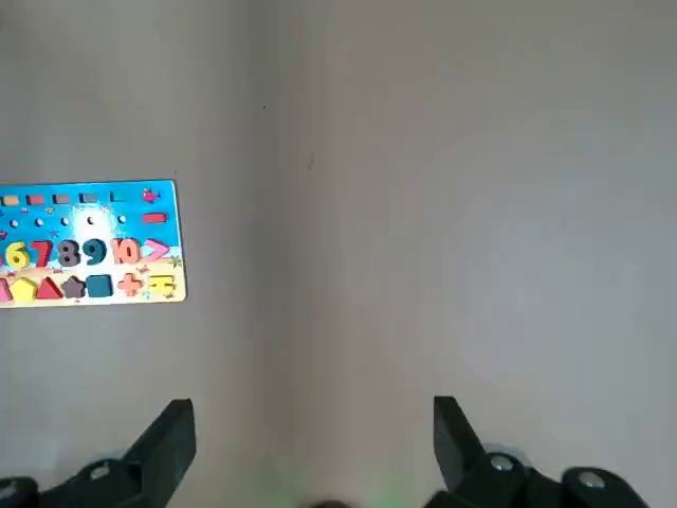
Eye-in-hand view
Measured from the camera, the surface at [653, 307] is sixty-two centimetres away.
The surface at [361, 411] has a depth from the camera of sixty-five centimetres.
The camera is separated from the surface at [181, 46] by fifty-five centimetres.
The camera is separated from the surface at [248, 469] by sixty-seven centimetres.
